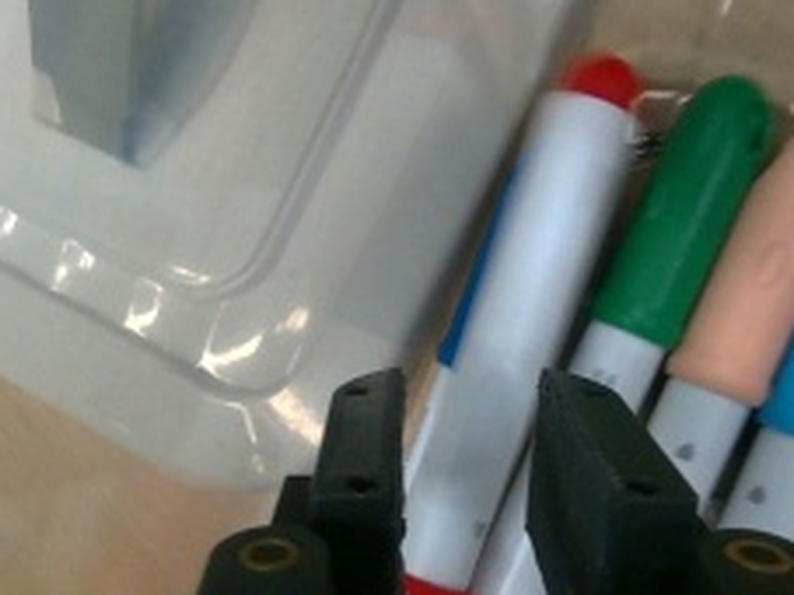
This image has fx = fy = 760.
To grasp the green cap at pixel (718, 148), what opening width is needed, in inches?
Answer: 0.6 in.
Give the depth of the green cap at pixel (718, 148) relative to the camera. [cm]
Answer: 12.7 cm.
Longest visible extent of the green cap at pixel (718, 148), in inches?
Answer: 1.8 in.
